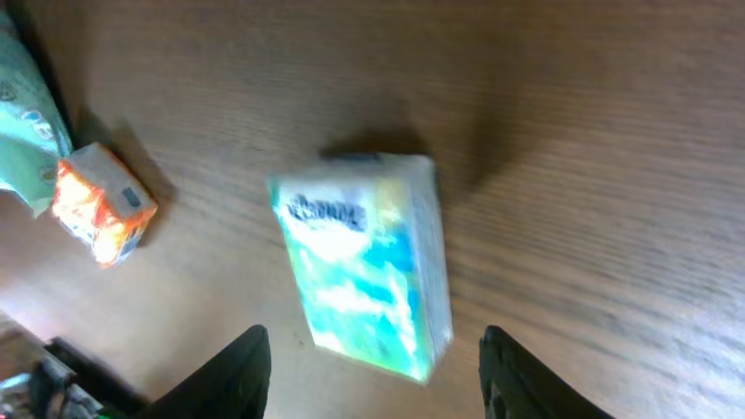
Prompt: With the camera's leftward direction counted as positive, is the sideways correction the gripper needs to line up with the orange pack at (x=105, y=207) negative or positive?
Response: Positive.

Prompt: If the camera rolled a full turn around its lens axis, which side of the image would the pale green plastic packet at (x=35, y=139) be on, right or left?
Response: Left.

Prompt: Suppose a toy car drives from the orange pack at (x=105, y=207) straight to the photo's left side. Does it have to cross the middle of the photo?
Response: No.

